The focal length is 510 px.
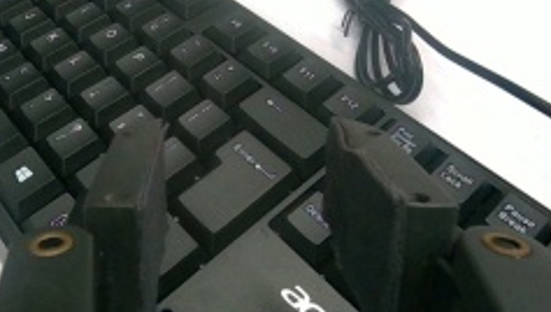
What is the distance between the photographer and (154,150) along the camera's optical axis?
0.285 feet

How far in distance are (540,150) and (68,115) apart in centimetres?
17.3

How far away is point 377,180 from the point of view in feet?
0.272

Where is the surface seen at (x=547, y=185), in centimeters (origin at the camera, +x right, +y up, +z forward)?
(9.4, -1.0, 19.3)

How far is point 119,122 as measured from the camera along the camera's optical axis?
0.542 ft

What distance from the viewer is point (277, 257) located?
146 millimetres

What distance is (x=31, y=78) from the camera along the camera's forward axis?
6.89 inches

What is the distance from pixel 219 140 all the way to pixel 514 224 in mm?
89

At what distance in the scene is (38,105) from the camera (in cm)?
16.7

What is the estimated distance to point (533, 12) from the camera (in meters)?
0.257

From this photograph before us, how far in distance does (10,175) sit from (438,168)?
133 mm

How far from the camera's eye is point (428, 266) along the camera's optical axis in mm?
79

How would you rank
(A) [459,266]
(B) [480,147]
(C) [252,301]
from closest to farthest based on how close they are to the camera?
(A) [459,266] → (C) [252,301] → (B) [480,147]

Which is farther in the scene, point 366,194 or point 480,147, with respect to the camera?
point 480,147

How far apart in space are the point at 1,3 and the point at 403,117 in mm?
170

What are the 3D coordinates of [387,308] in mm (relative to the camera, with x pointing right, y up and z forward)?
(17, -23, 81)

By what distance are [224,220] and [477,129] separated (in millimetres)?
113

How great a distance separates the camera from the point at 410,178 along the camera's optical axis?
3.23 inches

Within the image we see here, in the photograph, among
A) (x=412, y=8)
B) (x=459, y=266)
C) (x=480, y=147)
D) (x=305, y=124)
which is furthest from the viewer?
(x=412, y=8)

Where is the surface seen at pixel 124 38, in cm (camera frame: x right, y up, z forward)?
(-5.9, 4.6, 18.9)

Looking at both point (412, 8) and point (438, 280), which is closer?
point (438, 280)

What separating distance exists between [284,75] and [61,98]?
0.080m
